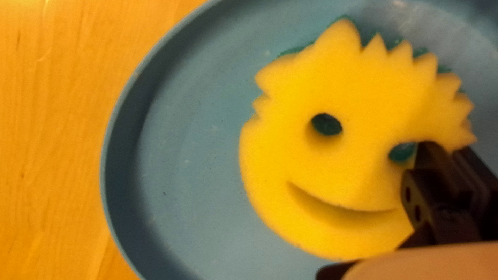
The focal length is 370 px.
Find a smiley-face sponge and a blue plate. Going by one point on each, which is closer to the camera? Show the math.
Smiley-face sponge: at (356, 101), depth ≈ 14.6 cm
Blue plate: at (219, 266), depth ≈ 24.9 cm
Comparison: 14.6 < 24.9
Closer to the camera: smiley-face sponge
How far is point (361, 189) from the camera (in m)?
0.161
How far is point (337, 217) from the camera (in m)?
0.172
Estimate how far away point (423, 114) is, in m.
0.146
